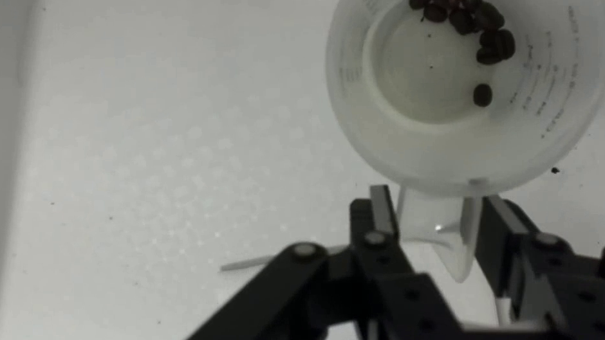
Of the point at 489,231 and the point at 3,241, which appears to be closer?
the point at 489,231

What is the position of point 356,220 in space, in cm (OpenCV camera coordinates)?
(1.7, 1.6, 14.9)

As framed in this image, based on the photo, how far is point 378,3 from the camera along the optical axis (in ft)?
0.676

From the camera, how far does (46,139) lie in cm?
26.6

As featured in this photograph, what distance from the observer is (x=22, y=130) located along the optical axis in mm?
267

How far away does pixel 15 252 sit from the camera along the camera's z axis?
28.8 centimetres

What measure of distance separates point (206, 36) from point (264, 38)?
0.029 m

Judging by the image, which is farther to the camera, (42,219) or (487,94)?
(42,219)

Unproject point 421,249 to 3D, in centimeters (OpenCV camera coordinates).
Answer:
(6.0, 4.0, 23.5)

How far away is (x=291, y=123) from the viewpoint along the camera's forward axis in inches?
9.46

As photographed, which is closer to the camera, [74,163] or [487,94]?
[487,94]

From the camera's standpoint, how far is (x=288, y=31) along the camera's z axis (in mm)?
230

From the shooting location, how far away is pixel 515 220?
5.41 inches

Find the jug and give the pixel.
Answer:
(548, 146)

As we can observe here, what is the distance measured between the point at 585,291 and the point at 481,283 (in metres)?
0.145

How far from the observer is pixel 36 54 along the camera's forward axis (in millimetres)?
256

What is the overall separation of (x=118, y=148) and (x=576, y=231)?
0.241 meters

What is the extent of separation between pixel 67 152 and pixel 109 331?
0.109 meters
